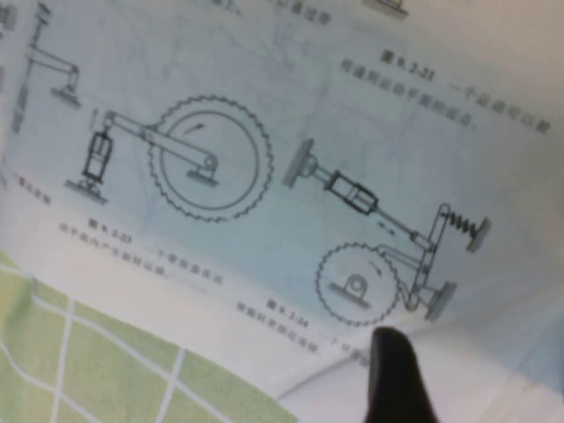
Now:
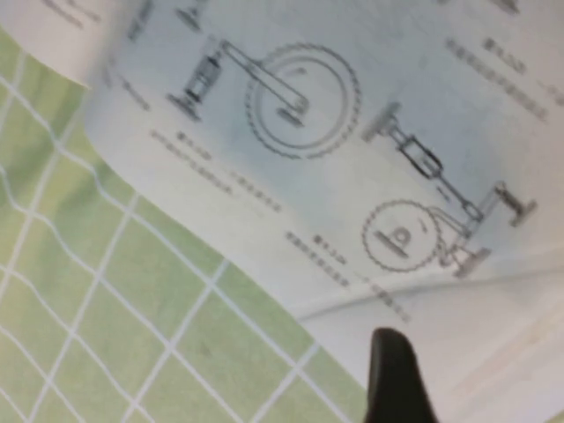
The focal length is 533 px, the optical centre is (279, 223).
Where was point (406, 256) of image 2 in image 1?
[368, 306]
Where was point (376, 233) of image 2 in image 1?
[330, 286]
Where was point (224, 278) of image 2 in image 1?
[184, 370]
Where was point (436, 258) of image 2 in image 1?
[400, 303]
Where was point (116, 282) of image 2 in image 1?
[76, 396]
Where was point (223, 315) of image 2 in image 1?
[194, 411]
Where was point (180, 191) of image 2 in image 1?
[105, 285]
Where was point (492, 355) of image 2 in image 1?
[492, 405]
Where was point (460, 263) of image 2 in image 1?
[427, 304]
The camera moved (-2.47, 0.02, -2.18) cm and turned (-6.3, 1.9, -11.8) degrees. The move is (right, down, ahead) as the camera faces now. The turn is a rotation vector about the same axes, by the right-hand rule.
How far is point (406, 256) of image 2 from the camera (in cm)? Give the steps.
Match in image 1: (368, 306)
Lens distortion: small
With the camera's turn undone = (368, 306) rotated by (6.3, -1.9, 11.8) degrees = (336, 261)
Parallax in x = 336 − 406 = -70 px
Pixels from centre = 336 − 279 = 57 px
Depth = (focal length × move right − pixels from centre × move ahead) / parallax = (533 × (-2.47) − 57 × (-2.18)) / (-70) = (-1316.51 − (-124.26)) / (-70) = -1192.25 / (-70) = 17.0 cm
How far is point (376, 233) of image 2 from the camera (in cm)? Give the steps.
Match in image 1: (330, 286)
Lens distortion: small
With the camera's turn undone = (330, 286) rotated by (6.3, -1.9, 11.8) degrees = (304, 235)
Parallax in x = 304 − 376 = -72 px
Pixels from centre = 304 − 279 = 25 px
Depth = (focal length × move right − pixels from centre × move ahead) / parallax = (533 × (-2.47) − 25 × (-2.18)) / (-72) = (-1316.51 − (-54.5)) / (-72) = -1262.01 / (-72) = 17.5 cm
